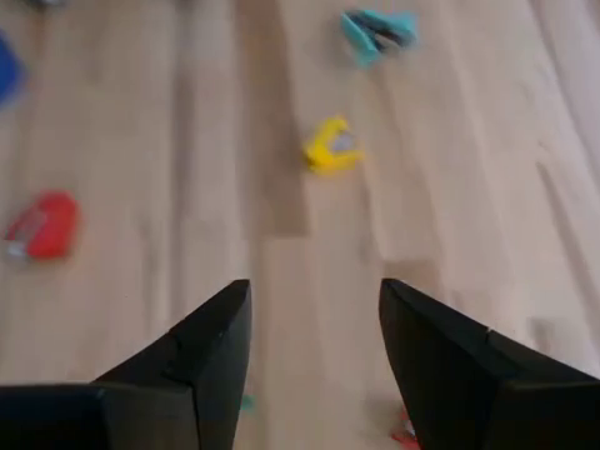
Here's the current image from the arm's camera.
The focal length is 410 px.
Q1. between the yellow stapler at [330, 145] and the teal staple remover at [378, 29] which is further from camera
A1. the teal staple remover

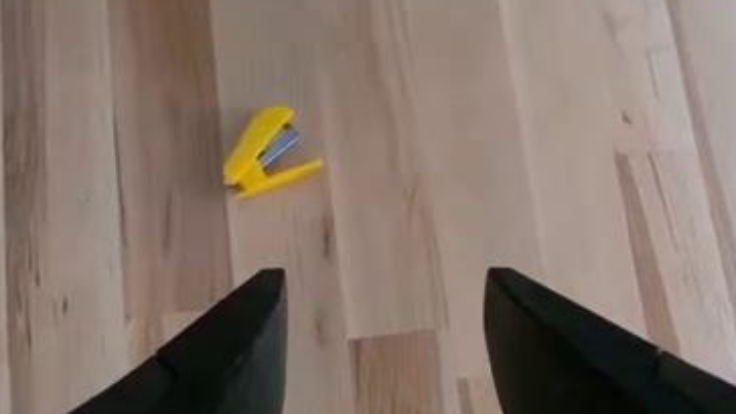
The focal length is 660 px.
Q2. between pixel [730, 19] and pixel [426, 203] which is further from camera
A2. pixel [730, 19]

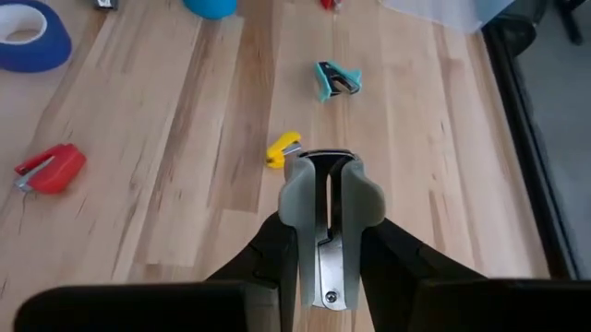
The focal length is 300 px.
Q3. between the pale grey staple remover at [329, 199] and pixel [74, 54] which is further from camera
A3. pixel [74, 54]

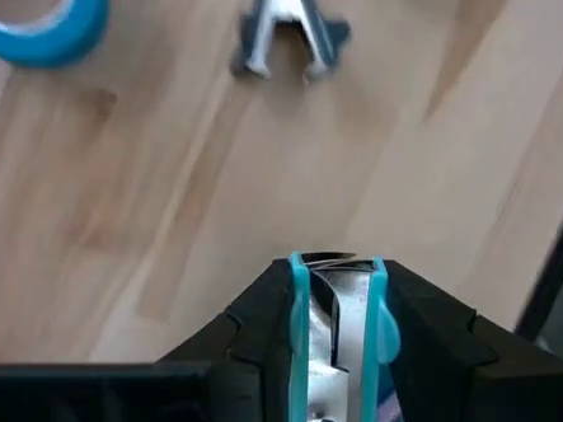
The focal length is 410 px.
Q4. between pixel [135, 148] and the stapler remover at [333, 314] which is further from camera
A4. pixel [135, 148]

